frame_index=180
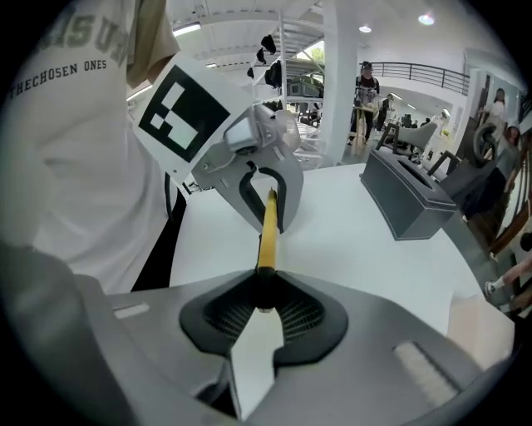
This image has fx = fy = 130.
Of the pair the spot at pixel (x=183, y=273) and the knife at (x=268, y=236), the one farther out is the spot at pixel (x=183, y=273).
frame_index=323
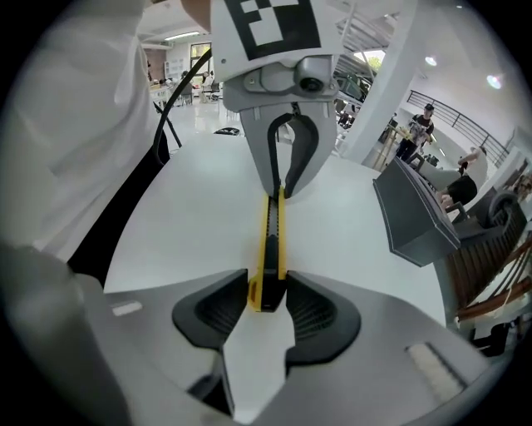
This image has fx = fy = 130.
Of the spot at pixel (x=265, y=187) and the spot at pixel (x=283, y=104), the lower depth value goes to the spot at pixel (x=283, y=104).
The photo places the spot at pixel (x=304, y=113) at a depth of 9.5 centimeters.
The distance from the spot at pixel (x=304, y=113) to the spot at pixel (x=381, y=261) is 22.1 centimeters.
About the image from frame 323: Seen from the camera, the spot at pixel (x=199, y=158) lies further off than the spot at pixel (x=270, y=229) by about 6.4 centimeters.
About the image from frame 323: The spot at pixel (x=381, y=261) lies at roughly 14.4 centimeters from the camera.
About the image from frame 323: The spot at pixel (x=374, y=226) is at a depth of 18.3 centimeters.
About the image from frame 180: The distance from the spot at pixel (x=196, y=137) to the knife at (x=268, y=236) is 10.7 centimeters.
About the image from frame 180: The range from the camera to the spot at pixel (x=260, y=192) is 29.0 centimeters.
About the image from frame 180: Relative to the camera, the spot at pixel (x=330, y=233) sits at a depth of 19.9 centimeters.
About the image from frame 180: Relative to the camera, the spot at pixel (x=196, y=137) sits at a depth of 7.7 centimeters.
